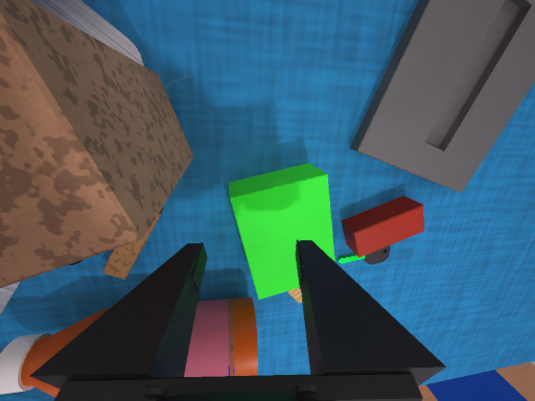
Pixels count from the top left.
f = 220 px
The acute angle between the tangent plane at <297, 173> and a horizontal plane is 90 degrees.
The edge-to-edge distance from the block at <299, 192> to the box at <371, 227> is 2.0 cm.
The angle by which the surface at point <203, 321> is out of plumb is 11 degrees.
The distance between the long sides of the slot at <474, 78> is 2.0 cm.
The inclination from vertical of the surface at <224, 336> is 34 degrees.
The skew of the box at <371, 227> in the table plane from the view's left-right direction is 19 degrees.
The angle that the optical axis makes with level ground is 66 degrees.
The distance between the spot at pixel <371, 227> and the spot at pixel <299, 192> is 6.9 cm.
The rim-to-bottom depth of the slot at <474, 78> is 0.6 cm.
